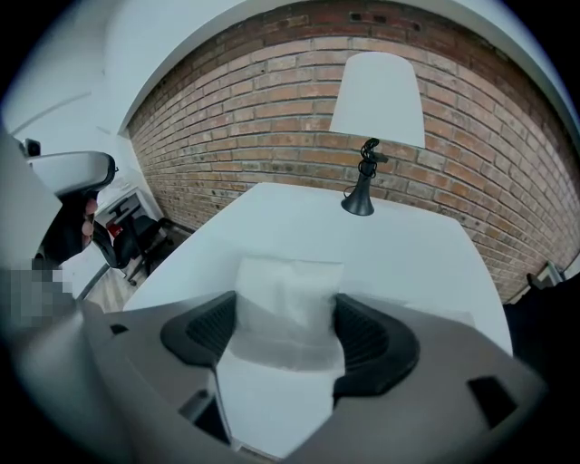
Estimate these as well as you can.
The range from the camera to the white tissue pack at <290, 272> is 3.5 in.
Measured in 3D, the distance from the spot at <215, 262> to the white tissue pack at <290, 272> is 8.6 in.
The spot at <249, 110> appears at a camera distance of 17.5 in.
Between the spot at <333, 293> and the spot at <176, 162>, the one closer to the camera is the spot at <333, 293>.
